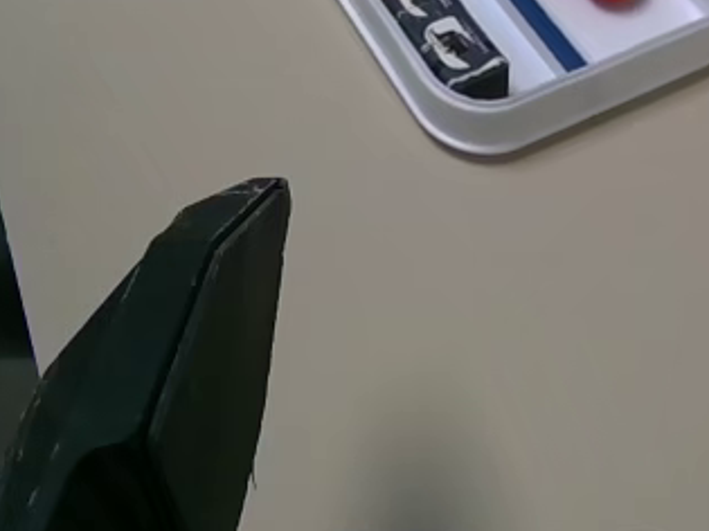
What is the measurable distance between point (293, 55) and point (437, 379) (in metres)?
0.092

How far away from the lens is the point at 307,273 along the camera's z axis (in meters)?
0.187

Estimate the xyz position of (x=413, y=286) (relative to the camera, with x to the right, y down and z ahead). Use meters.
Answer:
(0.012, 0.004, 0.183)

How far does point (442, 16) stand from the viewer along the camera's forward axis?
0.684 feet

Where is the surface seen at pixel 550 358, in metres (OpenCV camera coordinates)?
(0.038, 0.018, 0.172)

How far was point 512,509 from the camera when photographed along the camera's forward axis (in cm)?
15.8

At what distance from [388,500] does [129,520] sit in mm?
84

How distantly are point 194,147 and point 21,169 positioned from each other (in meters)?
0.038

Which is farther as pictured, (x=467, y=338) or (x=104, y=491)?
(x=467, y=338)

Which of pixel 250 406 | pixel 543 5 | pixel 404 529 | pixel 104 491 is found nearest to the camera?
pixel 104 491

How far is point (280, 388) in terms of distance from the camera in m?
0.175

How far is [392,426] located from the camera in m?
0.169

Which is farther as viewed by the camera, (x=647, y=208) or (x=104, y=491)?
(x=647, y=208)

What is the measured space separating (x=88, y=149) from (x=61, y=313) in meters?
0.042

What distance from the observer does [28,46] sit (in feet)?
0.749

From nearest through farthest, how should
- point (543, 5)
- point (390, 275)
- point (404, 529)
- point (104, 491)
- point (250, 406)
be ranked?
point (104, 491), point (250, 406), point (404, 529), point (390, 275), point (543, 5)

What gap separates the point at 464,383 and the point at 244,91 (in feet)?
0.297

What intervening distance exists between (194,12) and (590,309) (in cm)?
12.7

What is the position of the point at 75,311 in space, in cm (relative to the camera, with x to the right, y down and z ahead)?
(-5.5, 0.9, 18.7)

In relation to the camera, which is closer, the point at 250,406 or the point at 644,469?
the point at 250,406

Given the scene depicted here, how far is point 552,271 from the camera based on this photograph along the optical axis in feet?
0.597

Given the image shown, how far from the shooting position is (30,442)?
0.081 metres

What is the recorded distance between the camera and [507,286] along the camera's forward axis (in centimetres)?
18.1
